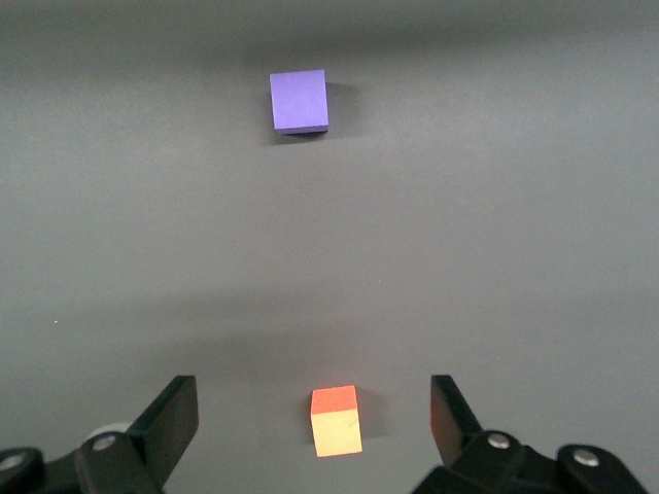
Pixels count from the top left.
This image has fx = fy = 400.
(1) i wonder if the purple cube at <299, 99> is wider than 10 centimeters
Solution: No.
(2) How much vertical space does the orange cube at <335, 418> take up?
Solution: The orange cube at <335, 418> rises 5.8 centimeters from the work surface.
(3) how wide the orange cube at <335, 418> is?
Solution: The physical width of the orange cube at <335, 418> comes out to 6.0 centimeters.
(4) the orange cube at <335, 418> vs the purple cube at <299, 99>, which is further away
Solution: Seen from the camera, of the orange cube at <335, 418> and the purple cube at <299, 99> the further one is the orange cube.
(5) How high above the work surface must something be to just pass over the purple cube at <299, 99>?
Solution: Measured up from the work surface, the highest point of the purple cube at <299, 99> is at 6.0 centimeters.
